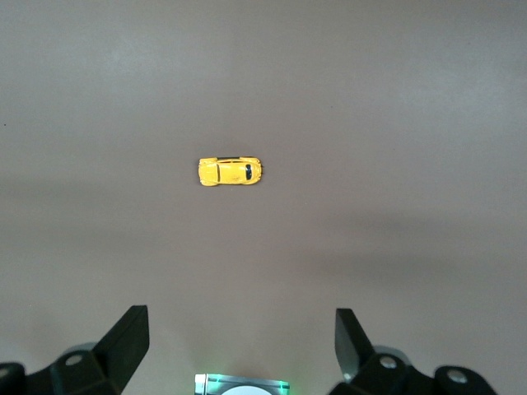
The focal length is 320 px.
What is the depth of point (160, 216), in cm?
57.8
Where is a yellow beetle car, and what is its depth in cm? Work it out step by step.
Position in the image: (242, 170)
Edges: (198, 171), (261, 170)
Size in the image = √((261 − 198)² + (171 − 170)²) = 63 px
Real size ≈ 10.4 cm
Depth = focal length × real size / size in the image = 320 × 10.4 / 63 = 52.8 cm
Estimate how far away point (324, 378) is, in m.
0.650
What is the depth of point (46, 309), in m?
0.627
